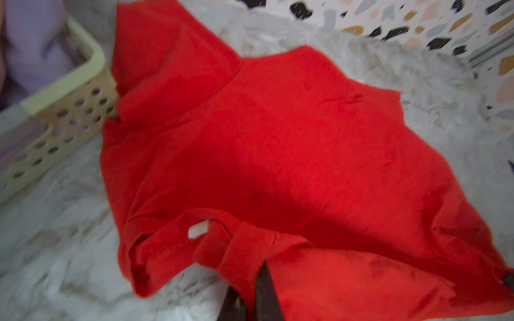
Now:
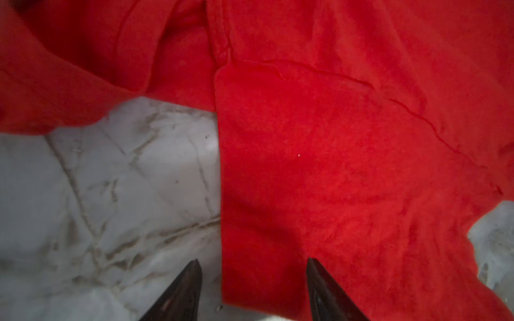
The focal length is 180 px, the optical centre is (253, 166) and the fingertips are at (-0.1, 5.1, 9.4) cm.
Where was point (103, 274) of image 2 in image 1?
[181, 299]
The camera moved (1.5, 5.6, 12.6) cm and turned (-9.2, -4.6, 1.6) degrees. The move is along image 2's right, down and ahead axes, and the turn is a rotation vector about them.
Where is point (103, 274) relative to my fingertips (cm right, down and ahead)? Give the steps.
Same point in image 1: (181, 299)
Lens distortion: small
Corrected for the turn = (181, 299) rotated by (9.2, 4.6, -1.6) degrees = (206, 258)
Parallax in x = 206 - 103 = 103 px
Pixels from centre = 206 - 253 = -47 px
Depth = (focal length * move right - pixels from centre * move ahead) / parallax = (180 * 1.5 - (-47) * 12.6) / 103 = (270 - (-592.2)) / 103 = 862.2 / 103 = 8.4 cm
Right of the camera ~ -7.0 cm
Down from the camera ~ 4.7 cm
Offset = (right, down, depth) - fingertips = (-7.0, 4.7, 8.4) - (-0.1, 5.1, 9.4) = (-6.9, -0.4, -1.0) cm
Between the fingers? no
